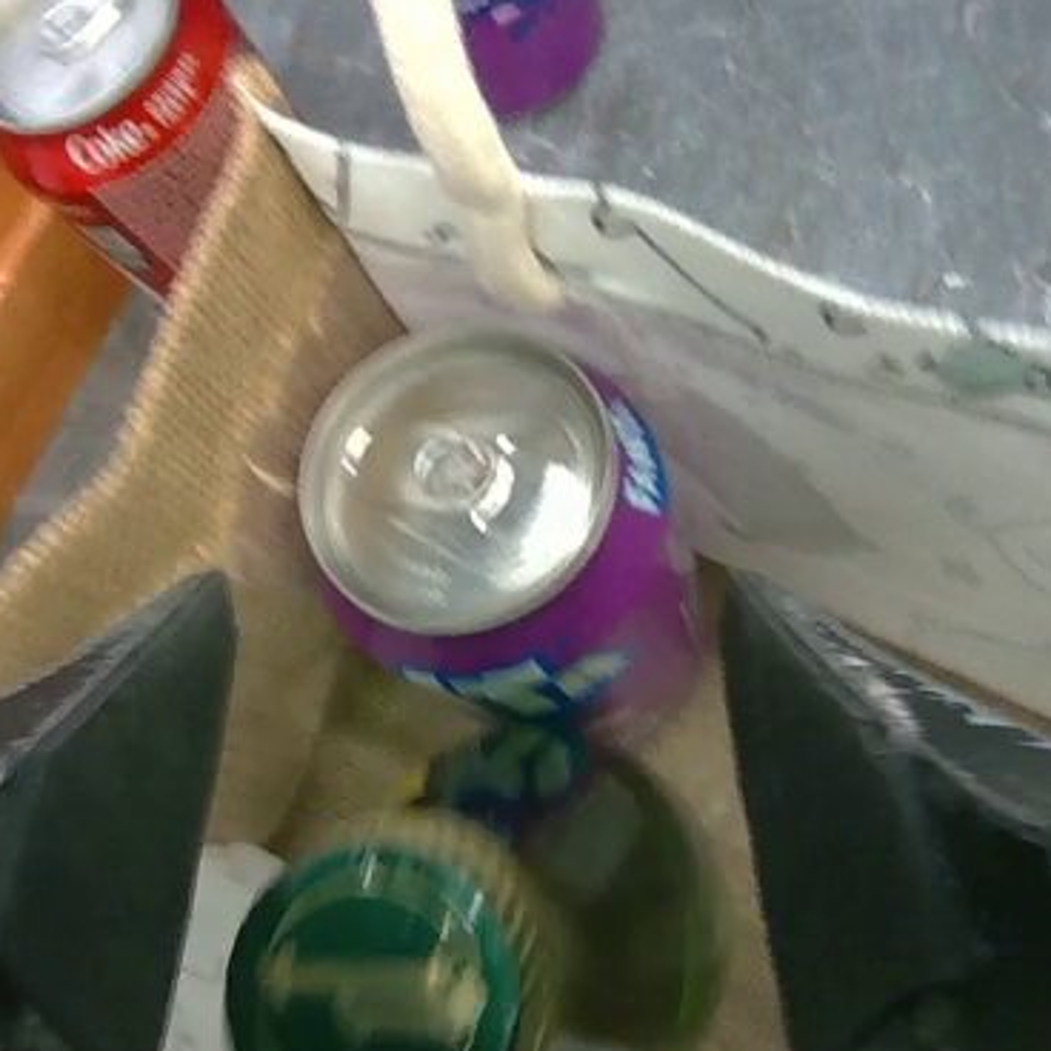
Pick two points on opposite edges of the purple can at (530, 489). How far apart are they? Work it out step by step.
Real span: about 5.7 cm
Endpoints: (451, 693), (579, 366)
Apparent span = sqrt((579 - 451)^2 + (693 - 366)^2) = 351 px
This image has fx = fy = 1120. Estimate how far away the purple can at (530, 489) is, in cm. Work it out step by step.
Distance = focal length * real span / apparent span = 1120 * 5.7 / 351 = 18.2 cm
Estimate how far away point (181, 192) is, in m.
0.259
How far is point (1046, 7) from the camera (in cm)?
31.2
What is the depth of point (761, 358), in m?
0.169
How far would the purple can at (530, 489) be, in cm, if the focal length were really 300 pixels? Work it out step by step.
Distance = focal length * real span / apparent span = 300 * 5.7 / 351 = 4.9 cm
